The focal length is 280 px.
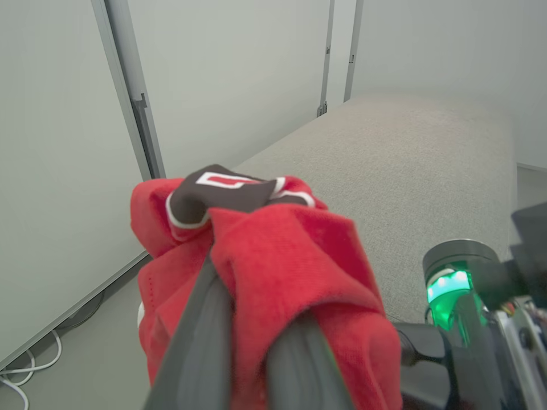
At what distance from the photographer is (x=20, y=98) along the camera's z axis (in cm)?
42.8

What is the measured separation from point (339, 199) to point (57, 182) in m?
0.552

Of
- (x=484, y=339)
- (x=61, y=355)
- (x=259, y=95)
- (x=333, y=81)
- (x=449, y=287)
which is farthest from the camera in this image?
(x=333, y=81)

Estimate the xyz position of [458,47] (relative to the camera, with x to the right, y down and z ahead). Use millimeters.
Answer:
(708, -604, 1063)

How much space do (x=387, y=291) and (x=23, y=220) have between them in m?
0.640

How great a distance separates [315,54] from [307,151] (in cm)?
84.7

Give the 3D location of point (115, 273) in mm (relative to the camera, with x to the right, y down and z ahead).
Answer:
(-422, 185, 715)

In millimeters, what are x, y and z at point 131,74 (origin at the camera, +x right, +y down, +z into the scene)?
(-317, -293, 587)

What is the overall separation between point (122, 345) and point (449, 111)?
1.136 meters

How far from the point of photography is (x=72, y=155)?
0.533 meters

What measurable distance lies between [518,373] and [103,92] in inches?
27.48

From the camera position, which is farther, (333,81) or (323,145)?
(333,81)

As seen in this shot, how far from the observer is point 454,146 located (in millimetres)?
658

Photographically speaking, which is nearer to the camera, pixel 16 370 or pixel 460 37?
pixel 16 370

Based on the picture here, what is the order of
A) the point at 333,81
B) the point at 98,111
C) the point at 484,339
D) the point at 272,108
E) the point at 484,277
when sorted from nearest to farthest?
the point at 484,277 → the point at 484,339 → the point at 98,111 → the point at 272,108 → the point at 333,81

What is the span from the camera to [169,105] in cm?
69.8

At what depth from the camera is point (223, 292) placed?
65 millimetres

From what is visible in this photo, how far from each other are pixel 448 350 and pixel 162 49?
743 mm

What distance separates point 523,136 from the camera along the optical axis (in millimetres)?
1115

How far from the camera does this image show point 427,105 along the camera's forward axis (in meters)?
0.937

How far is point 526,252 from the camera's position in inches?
3.25

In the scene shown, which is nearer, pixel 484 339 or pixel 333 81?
pixel 484 339

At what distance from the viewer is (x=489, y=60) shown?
103.6 centimetres
